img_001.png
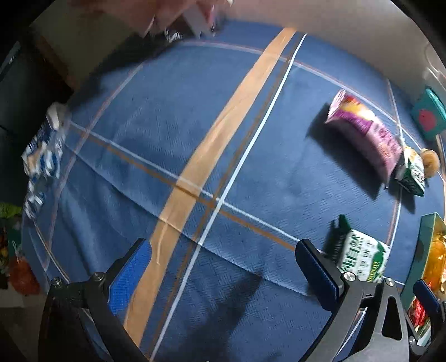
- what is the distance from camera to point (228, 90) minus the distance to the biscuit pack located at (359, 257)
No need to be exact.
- The gap is 0.08 m.
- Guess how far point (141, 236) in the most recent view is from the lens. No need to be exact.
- 0.15 m, roughly.
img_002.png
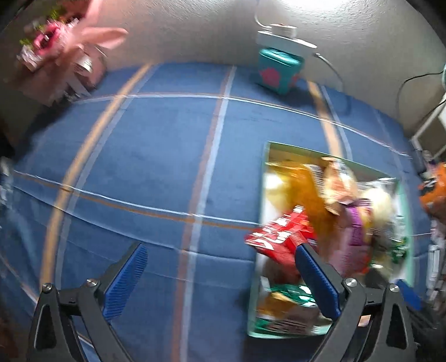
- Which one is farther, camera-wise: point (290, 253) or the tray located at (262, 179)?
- The tray located at (262, 179) lies farther out.
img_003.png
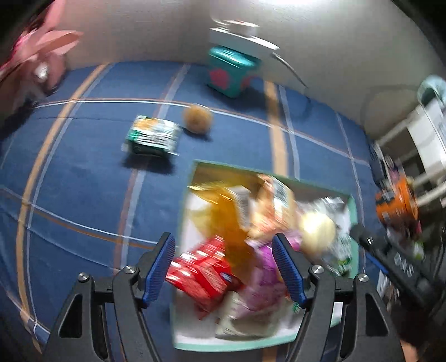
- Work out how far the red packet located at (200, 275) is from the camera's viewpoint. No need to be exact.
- 0.15 m or so.
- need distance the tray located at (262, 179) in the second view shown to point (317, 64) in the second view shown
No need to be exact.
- ~0.36 m
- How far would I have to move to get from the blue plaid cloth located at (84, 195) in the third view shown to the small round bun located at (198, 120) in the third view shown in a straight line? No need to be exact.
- 0.20 m or so.
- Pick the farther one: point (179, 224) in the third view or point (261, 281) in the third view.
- Point (179, 224) in the third view is the farther one.
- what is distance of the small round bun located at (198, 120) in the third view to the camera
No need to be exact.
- Somewhere near 0.23 m.
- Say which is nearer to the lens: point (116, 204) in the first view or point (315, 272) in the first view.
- The closer one is point (315, 272) in the first view.
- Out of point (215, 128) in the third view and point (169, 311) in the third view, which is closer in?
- It looks like point (169, 311) in the third view is nearer.
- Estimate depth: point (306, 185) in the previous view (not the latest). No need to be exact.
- 0.18 m, roughly.
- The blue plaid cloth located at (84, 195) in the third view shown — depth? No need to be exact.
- It's 0.19 m away.
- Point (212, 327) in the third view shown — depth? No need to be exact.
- It's about 0.17 m away.
